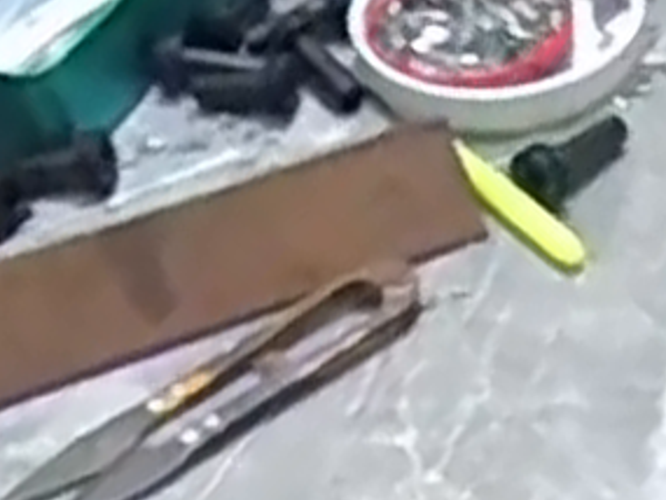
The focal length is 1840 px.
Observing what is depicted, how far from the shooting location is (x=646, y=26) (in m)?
0.566

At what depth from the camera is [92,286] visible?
0.495 metres

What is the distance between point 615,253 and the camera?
1.630 ft

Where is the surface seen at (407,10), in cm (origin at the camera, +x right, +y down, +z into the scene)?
(2.4, -7.6, 58.5)

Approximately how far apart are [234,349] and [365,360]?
0.038m

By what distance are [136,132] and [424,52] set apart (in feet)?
0.301

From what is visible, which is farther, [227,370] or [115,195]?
[115,195]

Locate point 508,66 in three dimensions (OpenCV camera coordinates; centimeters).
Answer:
(5.3, -5.5, 55.0)

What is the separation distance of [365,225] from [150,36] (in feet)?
0.380

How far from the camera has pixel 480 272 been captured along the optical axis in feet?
1.644

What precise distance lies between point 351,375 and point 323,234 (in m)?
0.045

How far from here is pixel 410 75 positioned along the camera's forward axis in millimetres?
553

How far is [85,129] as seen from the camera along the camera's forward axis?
552mm

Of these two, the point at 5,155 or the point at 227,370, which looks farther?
the point at 5,155

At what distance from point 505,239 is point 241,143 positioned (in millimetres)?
97

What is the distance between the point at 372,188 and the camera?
51.1 cm

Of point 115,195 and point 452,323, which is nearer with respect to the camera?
point 452,323

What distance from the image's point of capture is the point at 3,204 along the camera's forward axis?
54.3 centimetres

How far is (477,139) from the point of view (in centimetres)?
54.5

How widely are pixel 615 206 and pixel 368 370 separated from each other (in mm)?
89

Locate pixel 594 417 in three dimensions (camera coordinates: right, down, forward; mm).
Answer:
(65, 42, 455)
